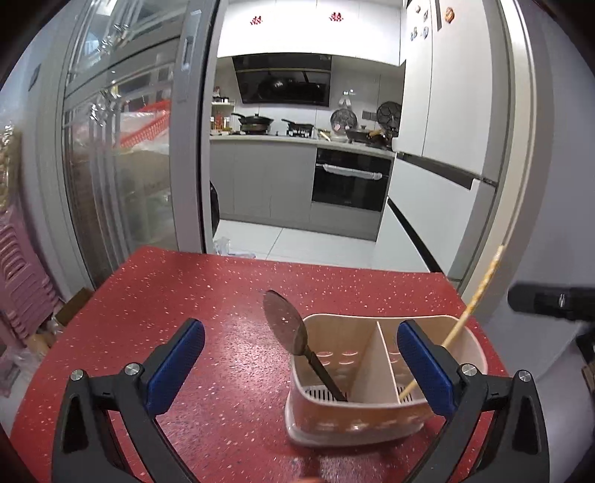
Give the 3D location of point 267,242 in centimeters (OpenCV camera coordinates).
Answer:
(-24.4, -8.7, 173.6)

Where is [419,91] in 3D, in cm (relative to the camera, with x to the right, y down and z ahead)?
(53.3, -72.6, 73.1)

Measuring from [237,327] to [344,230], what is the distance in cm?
169.8

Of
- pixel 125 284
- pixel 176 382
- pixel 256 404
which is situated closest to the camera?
pixel 176 382

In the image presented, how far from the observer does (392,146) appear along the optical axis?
1.610 m

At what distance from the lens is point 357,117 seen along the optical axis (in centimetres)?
186.4

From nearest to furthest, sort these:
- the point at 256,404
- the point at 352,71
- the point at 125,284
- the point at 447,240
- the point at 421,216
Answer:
the point at 256,404 → the point at 125,284 → the point at 447,240 → the point at 421,216 → the point at 352,71

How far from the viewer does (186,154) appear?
382 mm

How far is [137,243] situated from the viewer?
58.3cm

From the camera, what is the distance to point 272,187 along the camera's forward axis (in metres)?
1.835

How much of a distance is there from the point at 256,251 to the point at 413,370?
5.144 ft

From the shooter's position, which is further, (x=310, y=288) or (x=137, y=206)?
(x=137, y=206)

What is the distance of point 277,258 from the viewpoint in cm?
155.3

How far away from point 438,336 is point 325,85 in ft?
7.372

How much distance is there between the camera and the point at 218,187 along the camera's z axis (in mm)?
1897

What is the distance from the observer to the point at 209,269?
1.425 feet

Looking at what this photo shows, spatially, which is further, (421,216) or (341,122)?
(341,122)

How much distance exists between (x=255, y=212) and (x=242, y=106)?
1155 millimetres

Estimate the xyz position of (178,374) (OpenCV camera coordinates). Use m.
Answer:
(-0.050, 0.049, 0.075)

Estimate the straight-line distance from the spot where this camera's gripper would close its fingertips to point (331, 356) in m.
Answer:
0.088

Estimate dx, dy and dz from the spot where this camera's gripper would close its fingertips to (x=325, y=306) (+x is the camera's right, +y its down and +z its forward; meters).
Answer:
(0.043, 0.052, 0.243)

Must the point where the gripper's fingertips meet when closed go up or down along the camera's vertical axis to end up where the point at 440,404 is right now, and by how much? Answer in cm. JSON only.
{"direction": "down", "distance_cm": 1.9}

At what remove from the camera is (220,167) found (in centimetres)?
180.7

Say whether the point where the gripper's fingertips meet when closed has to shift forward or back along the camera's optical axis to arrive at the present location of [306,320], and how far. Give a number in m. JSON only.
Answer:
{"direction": "forward", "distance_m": 0.035}

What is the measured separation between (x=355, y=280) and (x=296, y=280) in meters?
0.119

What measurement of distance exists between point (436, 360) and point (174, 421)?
0.256 m
